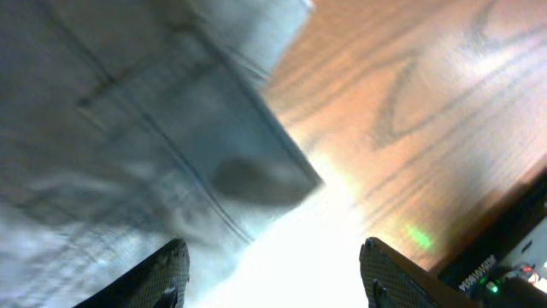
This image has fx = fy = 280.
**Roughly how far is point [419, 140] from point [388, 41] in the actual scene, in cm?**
7.8

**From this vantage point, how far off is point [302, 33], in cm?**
14.7

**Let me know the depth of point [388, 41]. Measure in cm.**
16.8

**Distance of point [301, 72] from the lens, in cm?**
15.3

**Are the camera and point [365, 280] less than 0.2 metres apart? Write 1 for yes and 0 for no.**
1

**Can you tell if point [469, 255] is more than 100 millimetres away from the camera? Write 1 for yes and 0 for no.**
1

